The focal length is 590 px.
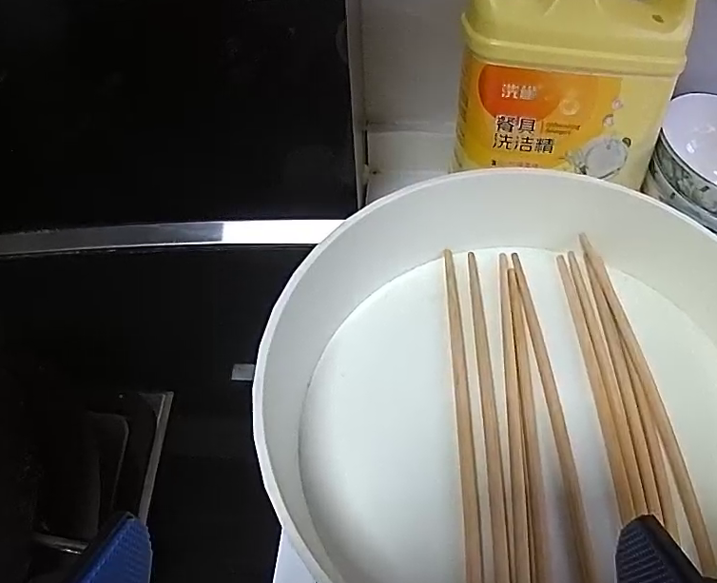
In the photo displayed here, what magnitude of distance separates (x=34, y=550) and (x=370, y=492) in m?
0.17

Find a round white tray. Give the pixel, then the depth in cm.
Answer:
(290, 328), 28.3 cm

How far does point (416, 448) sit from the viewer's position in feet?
0.94

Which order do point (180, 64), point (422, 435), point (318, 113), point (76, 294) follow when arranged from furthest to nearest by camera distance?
point (76, 294)
point (318, 113)
point (180, 64)
point (422, 435)

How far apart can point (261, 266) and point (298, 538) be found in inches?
9.25

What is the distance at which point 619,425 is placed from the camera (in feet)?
0.93

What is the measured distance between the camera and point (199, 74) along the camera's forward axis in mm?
332

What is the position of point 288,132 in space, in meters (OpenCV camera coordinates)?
(-0.045, -0.102, 0.365)

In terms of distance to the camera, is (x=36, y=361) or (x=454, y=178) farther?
(x=36, y=361)

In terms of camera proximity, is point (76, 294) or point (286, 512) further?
point (76, 294)

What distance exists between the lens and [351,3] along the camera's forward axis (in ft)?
1.02

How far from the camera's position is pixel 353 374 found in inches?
12.41

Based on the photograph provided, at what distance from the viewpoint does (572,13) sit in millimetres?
282

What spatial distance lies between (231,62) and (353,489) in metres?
0.25

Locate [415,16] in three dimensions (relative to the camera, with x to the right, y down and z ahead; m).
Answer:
(0.038, -0.195, 0.379)

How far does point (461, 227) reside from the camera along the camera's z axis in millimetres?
355

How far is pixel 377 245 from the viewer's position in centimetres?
33.1

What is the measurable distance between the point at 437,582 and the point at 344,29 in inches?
11.52
